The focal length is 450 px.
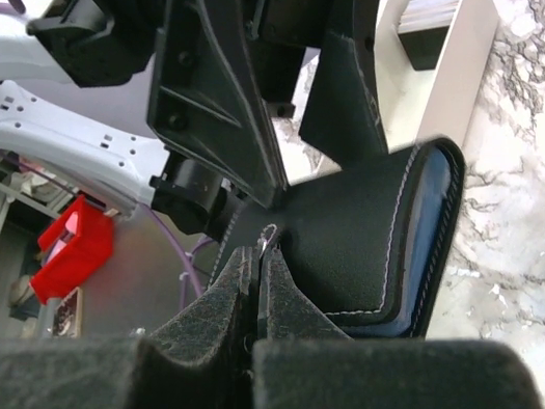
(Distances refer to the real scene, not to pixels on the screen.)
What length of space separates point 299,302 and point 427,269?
0.05 metres

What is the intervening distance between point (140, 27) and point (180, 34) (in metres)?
0.13

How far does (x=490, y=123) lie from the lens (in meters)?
0.43

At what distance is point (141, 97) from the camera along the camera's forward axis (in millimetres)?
754

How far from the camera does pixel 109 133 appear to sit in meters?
0.49

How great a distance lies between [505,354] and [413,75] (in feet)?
1.80

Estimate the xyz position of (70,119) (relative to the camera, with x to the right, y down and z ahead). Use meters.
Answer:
(-0.217, -0.091, 0.482)

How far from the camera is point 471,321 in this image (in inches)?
13.78

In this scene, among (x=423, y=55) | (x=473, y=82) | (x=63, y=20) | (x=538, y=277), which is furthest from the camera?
(x=423, y=55)

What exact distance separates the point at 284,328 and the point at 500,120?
416 millimetres

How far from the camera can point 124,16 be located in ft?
0.95

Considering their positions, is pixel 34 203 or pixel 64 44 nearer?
pixel 64 44

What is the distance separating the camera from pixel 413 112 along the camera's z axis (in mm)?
503

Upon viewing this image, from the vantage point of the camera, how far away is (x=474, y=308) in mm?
352

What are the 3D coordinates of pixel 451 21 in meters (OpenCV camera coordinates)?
(0.182, -0.186, 0.450)

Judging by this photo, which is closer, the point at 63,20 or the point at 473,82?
the point at 63,20

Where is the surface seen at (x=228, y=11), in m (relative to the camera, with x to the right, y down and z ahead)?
(-0.017, -0.076, 0.177)

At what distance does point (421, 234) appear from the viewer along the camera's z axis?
0.13 meters

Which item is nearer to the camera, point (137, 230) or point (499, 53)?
point (499, 53)

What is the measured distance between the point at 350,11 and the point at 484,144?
0.26 meters

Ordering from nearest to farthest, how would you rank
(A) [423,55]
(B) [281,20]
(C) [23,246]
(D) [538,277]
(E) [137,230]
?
(B) [281,20] < (D) [538,277] < (A) [423,55] < (E) [137,230] < (C) [23,246]

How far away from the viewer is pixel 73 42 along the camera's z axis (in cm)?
30.7
